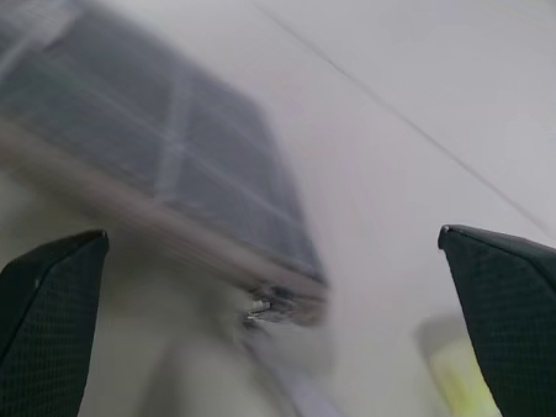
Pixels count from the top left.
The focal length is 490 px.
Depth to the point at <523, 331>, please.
about 7.7 centimeters

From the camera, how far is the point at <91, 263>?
about 8.8 centimeters

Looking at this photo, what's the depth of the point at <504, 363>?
about 8.2 centimeters

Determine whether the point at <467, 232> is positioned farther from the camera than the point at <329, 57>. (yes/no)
no

